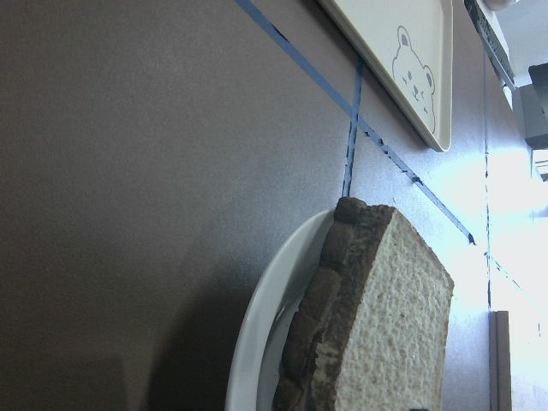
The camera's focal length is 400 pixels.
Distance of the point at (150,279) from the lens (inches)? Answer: around 6.2 inches
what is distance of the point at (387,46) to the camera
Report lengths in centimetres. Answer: around 36.5 centimetres
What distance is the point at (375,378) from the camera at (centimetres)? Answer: around 16.1 centimetres
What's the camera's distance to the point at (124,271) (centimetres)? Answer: around 15.1 centimetres
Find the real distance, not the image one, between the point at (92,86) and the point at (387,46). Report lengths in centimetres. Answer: around 29.4 centimetres
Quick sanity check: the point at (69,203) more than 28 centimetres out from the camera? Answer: no
